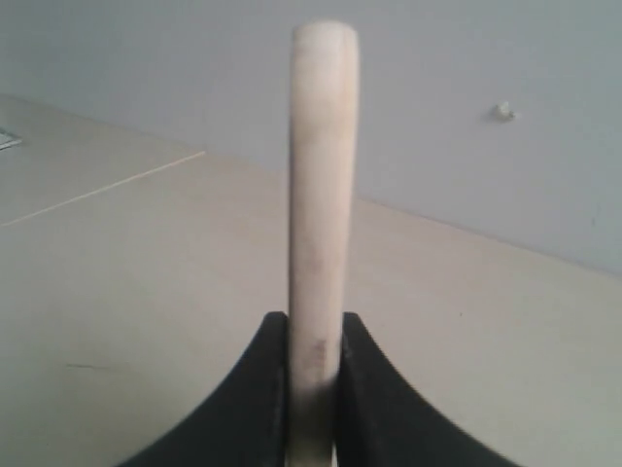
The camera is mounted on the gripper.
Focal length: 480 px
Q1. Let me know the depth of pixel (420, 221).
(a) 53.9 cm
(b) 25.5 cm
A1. (a)

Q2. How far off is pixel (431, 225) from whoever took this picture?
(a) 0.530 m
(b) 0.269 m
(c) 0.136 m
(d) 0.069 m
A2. (a)

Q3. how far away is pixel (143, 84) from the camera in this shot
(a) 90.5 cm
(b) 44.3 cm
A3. (a)

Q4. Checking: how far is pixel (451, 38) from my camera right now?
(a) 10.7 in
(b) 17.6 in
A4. (b)

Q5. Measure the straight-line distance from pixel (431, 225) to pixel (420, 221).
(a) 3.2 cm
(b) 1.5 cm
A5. (b)

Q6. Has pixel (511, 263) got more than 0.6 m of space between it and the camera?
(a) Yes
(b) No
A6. (b)

